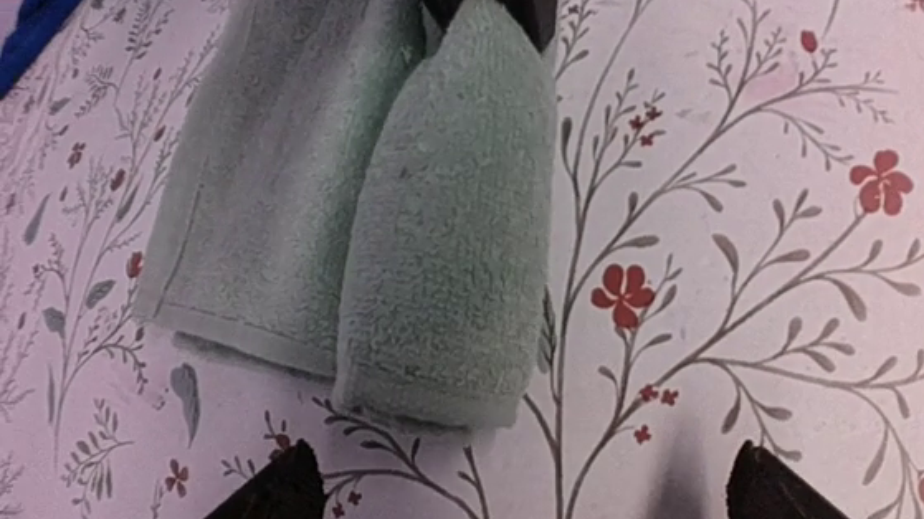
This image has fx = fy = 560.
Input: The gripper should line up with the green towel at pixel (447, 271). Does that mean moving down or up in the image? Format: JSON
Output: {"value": "up"}
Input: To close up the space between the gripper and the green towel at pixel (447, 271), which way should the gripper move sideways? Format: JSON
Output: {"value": "left"}
